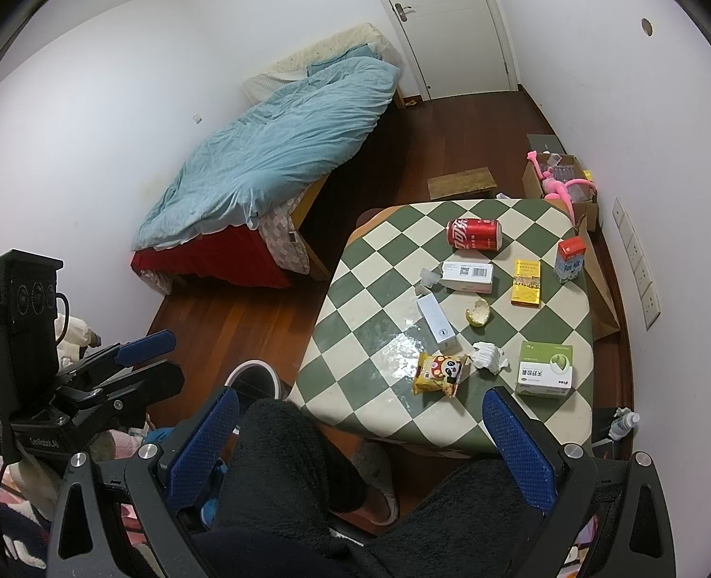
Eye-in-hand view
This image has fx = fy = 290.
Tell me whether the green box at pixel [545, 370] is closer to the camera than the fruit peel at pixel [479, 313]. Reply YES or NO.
YES
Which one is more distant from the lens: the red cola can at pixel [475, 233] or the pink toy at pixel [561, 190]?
the pink toy
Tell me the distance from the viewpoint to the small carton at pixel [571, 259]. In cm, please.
41.3 centimeters
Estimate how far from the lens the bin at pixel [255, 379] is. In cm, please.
95.8 centimeters
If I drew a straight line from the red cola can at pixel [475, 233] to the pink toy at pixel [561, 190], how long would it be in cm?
66.2 centimeters
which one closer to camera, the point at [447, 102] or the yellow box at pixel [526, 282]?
the yellow box at pixel [526, 282]
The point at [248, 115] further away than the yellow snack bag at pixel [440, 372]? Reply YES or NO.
YES
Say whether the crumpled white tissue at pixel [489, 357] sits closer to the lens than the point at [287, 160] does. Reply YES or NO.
YES
